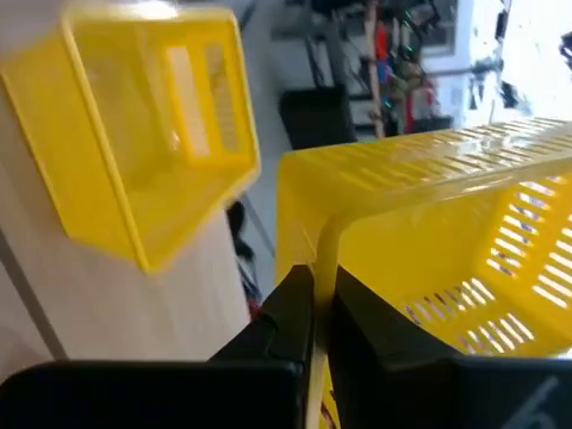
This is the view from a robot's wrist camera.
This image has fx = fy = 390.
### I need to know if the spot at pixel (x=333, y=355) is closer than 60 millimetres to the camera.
no

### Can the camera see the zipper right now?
no

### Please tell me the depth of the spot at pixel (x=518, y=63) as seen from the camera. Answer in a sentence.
From where the picture was taken, the spot at pixel (x=518, y=63) is about 3549 millimetres away.

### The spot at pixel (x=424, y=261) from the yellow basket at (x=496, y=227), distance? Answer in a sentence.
From the spot at pixel (x=424, y=261) to the yellow basket at (x=496, y=227) it is 44 millimetres.

